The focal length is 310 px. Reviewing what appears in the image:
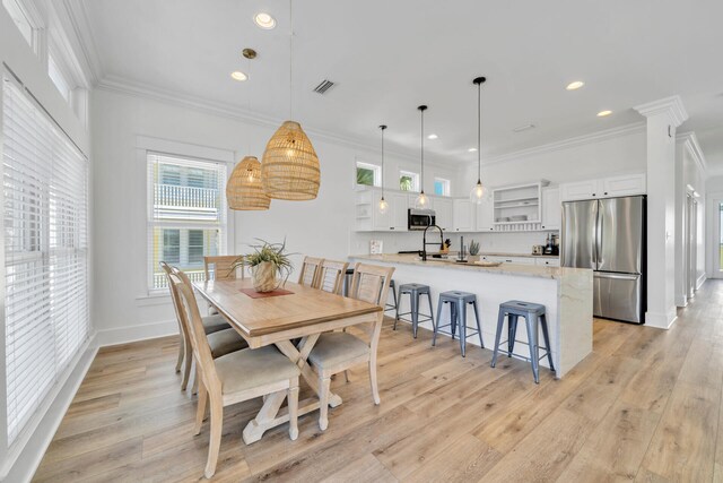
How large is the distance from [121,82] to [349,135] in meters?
3.06

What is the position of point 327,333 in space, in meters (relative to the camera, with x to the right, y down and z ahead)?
(-0.28, 0.76, 2.53)

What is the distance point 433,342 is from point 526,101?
3238 millimetres

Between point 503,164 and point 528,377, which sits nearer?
point 528,377

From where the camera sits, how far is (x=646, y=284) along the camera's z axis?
13.9 ft

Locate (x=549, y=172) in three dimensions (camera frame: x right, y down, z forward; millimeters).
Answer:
(3581, -1312, 5836)

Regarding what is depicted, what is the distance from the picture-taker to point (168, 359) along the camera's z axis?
3.10 metres

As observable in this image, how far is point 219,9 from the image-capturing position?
2367mm

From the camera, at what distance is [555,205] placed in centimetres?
544

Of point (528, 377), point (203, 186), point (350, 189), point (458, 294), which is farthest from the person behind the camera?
point (350, 189)

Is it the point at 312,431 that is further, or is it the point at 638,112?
the point at 638,112

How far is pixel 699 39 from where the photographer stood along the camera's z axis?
106 inches

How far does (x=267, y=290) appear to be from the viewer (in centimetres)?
264

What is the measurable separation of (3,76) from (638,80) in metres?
5.26

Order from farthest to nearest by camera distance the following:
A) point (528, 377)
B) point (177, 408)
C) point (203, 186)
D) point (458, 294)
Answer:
point (203, 186) > point (458, 294) > point (528, 377) > point (177, 408)

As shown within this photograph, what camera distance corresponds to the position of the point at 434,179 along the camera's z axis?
22.9 ft

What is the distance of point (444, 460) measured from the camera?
1.72 meters

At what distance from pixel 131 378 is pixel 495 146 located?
6308mm

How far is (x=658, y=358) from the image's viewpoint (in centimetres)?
310

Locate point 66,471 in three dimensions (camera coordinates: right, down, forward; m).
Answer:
(-1.58, 1.22, 1.64)

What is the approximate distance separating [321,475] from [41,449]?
1.60 m

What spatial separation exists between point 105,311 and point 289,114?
331 cm

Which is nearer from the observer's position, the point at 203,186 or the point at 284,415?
the point at 284,415
